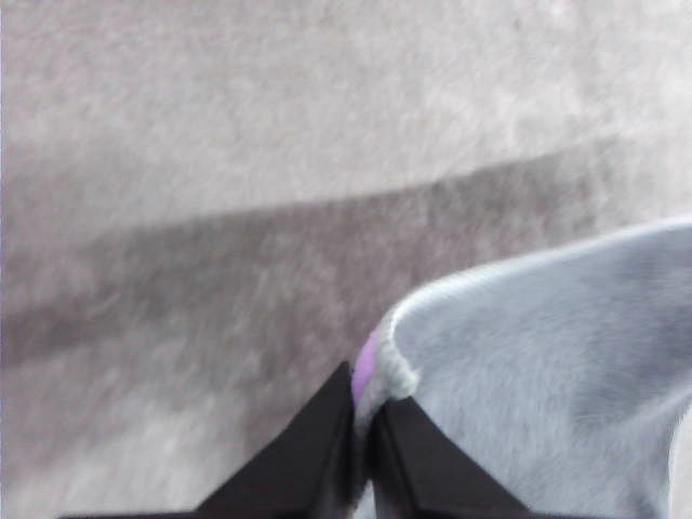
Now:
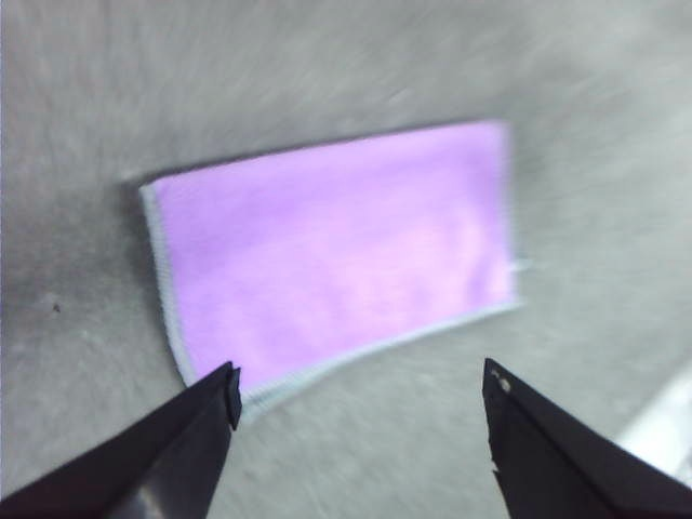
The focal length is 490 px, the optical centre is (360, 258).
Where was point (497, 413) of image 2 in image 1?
on the gripper
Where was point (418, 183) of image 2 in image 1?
out of view
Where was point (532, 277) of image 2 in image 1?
out of view
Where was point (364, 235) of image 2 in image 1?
out of view
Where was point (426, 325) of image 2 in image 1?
out of view
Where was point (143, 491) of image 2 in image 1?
on the gripper
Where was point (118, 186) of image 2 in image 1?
out of view
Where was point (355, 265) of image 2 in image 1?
out of view
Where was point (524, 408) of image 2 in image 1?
on the gripper
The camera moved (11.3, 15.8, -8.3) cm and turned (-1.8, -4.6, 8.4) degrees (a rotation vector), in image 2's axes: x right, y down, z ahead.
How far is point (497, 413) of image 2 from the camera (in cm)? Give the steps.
Match in image 1: it moves with the camera, so can't triangulate
Estimated depth: about 11.4 cm
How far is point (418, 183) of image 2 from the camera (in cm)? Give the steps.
Match in image 1: out of view, so can't triangulate
Estimated depth: about 30.6 cm
